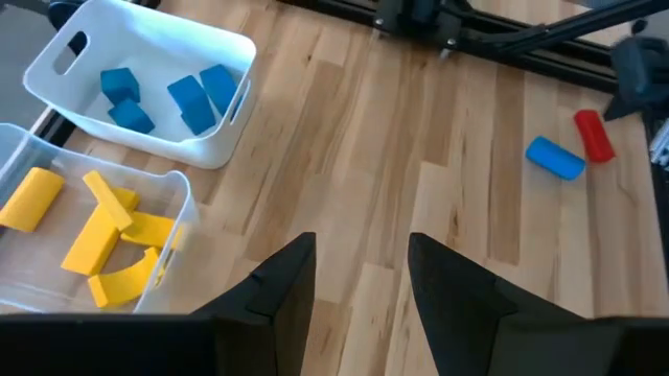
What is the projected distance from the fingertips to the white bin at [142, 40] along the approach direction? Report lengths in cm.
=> That'd be 34.6cm.
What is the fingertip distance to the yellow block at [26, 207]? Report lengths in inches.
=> roughly 14.9in
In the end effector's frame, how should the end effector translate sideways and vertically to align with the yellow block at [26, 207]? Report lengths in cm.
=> It's 31.2cm to the left and 7.0cm down in the gripper's frame.
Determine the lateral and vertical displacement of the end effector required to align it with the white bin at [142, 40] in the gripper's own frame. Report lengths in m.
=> The sideways and vertical offset from the gripper's axis to the white bin at [142, 40] is 0.246m to the left and 0.089m up.
